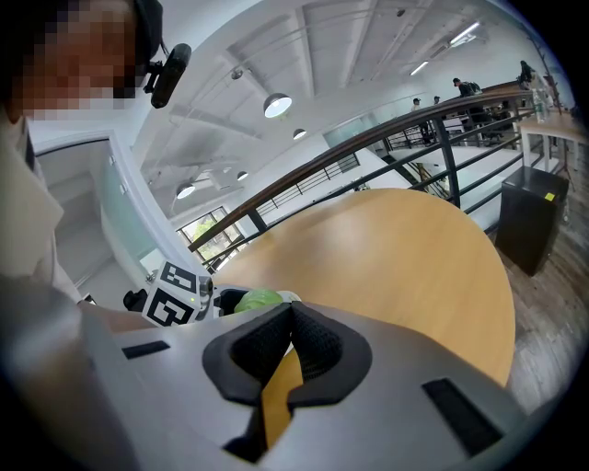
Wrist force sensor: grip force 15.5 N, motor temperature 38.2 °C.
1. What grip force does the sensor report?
The reported grip force is 15.5 N.
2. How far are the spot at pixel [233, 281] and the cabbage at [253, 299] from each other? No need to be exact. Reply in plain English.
The spot at pixel [233, 281] and the cabbage at [253, 299] are 0.4 m apart.
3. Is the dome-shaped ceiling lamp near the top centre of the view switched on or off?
Switched on
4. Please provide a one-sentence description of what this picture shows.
A gripper is positioned at a rounded wooden table beside a dark railing in a bright, white-walled indoor space, with a person close by on the left and others in the background.
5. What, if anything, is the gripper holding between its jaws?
Nothing
